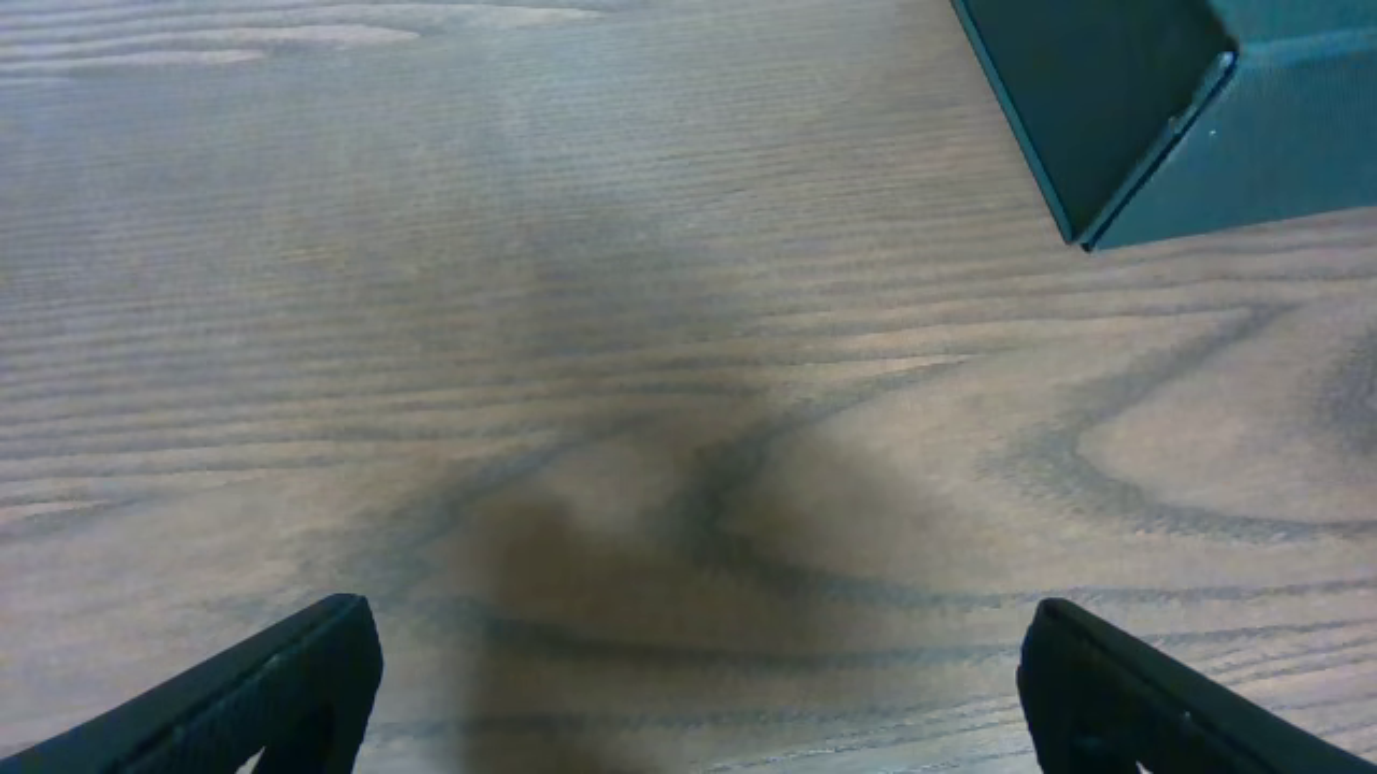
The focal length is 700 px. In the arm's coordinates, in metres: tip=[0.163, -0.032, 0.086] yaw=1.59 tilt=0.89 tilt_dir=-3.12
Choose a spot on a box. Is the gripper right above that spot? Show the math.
Box: at (1188, 104)
Where the gripper would land: (688, 672)
Offset right in the image ≈ 0.131 m
Offset up in the image ≈ 0.136 m
Image right, in the arm's axes = (cos(yaw), sin(yaw)) = (cos(1.59), sin(1.59)) = (-0.019, 1.000)
Image up, in the arm's axes = (-sin(yaw), cos(yaw)) = (-1.000, -0.019)
Move = offset right × image right + offset up × image up = 0.131 × (-0.019, 1.000) + 0.136 × (-1.000, -0.019) = (-0.138, 0.128) m
New position = tip + move = (0.163, -0.032) + (-0.138, 0.128) = (0.025, 0.096) m
Length of the move = √((-0.138)² + 0.128²) = 0.188 m
Lined up (within 0.02 m)? 0.188 ≥ 0.02, so no
